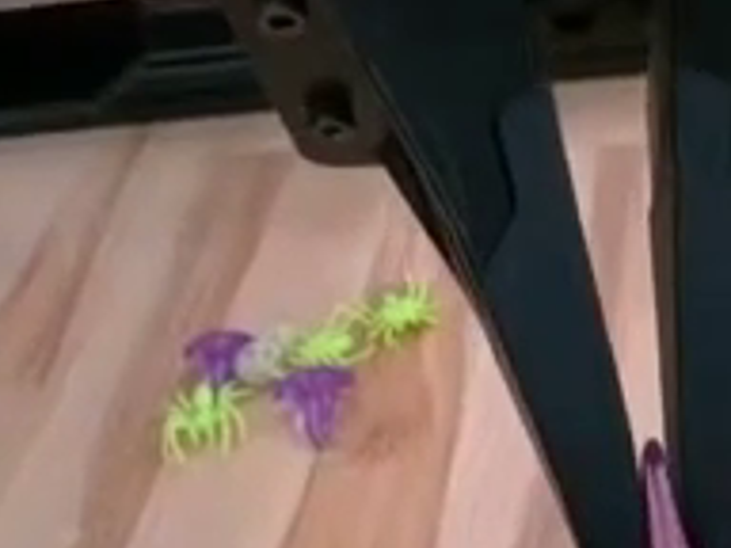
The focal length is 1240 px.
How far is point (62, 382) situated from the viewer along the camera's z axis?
40.7 cm

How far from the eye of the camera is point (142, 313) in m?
0.426

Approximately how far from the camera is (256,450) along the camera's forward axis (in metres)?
0.355

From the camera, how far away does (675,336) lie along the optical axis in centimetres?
11.1

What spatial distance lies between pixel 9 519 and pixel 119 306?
3.62 inches

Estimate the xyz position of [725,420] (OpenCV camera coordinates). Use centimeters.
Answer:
(3.3, 1.3, 10.9)

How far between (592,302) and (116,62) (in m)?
0.086

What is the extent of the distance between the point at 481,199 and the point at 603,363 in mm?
19

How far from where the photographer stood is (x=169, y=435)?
37.0cm

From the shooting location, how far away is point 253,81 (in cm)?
50.9

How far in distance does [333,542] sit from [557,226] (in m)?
0.220

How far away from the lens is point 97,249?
1.522 feet

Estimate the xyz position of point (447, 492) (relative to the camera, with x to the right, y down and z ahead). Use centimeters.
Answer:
(2.2, 5.8, 32.2)

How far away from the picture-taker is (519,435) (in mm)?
331

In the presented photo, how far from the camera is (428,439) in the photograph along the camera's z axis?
0.340 meters

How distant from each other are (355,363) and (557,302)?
0.262m

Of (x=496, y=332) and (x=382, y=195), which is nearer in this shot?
(x=496, y=332)

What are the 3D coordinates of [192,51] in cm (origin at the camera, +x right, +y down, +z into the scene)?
(-6.7, -8.9, 53.2)
